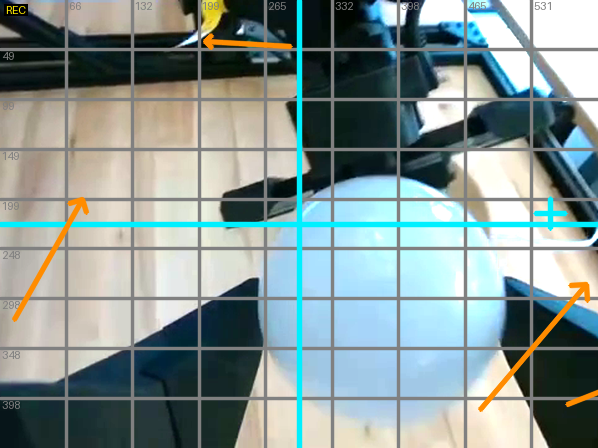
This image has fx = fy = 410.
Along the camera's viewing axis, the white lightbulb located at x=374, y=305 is 86 mm out.
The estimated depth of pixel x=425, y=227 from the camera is 90 mm.
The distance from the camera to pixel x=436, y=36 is 583 mm.
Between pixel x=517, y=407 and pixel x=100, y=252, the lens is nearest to pixel x=517, y=407.
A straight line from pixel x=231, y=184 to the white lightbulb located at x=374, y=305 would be 371 mm long.
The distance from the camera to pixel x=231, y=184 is 442 mm.
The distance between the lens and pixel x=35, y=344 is 349 mm.
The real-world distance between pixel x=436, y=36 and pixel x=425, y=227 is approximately 595 mm.
